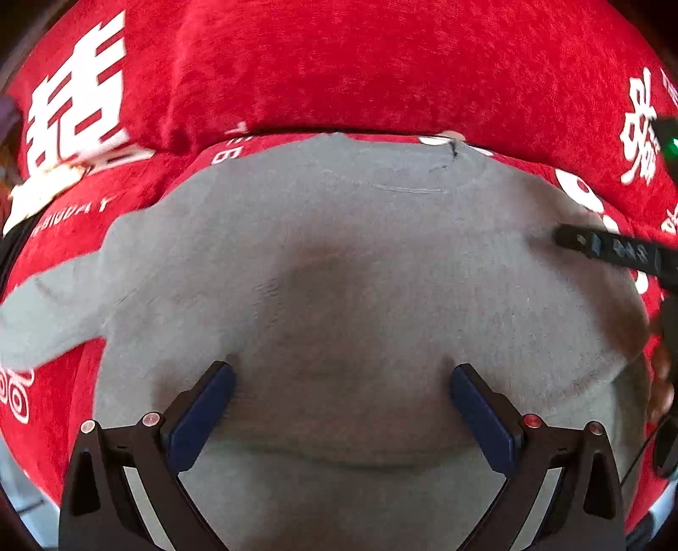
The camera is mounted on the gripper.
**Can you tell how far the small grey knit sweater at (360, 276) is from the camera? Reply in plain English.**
The small grey knit sweater at (360, 276) is at a depth of 14.1 cm.

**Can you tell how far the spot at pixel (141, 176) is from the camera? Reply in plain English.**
The spot at pixel (141, 176) is at a depth of 25.4 cm.

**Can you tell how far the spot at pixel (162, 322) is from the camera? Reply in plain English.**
The spot at pixel (162, 322) is at a depth of 12.4 cm.

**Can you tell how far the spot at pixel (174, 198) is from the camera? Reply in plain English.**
The spot at pixel (174, 198) is at a depth of 18.5 cm.

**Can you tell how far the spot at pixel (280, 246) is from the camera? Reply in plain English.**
The spot at pixel (280, 246) is at a depth of 15.0 cm.

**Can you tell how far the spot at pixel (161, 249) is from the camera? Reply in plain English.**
The spot at pixel (161, 249) is at a depth of 15.5 cm.

